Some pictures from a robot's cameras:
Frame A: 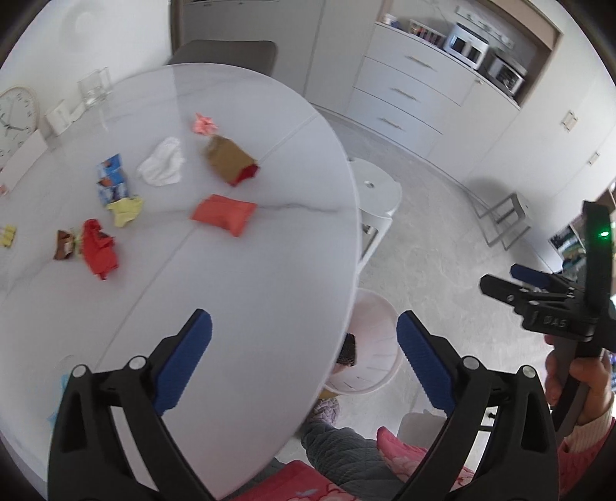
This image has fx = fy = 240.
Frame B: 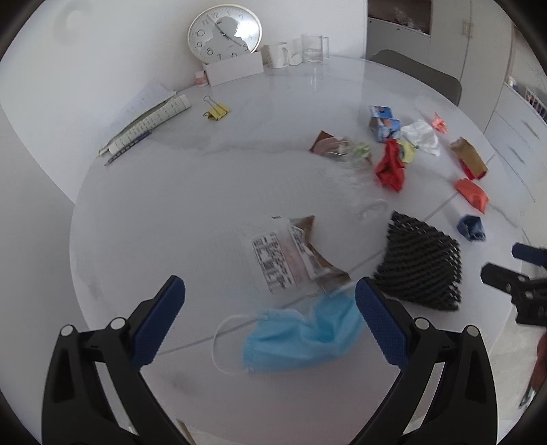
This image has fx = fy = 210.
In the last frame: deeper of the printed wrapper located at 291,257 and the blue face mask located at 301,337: The printed wrapper.
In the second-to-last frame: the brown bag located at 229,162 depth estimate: 0.32 m.
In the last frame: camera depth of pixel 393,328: 0.07 m.
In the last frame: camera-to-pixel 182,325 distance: 0.21 m.
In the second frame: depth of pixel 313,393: 0.16 m.
